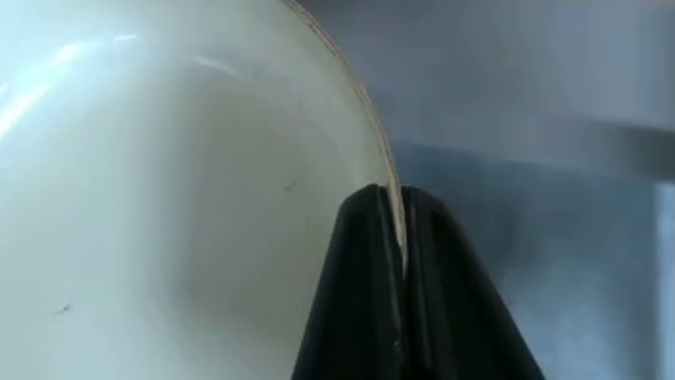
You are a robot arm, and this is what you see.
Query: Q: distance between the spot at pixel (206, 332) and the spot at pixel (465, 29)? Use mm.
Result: Roughly 409 mm in a straight line.
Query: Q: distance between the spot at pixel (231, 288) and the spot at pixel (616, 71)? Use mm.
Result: Roughly 409 mm in a straight line.
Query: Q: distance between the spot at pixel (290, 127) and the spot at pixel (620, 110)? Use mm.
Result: Roughly 388 mm in a straight line.
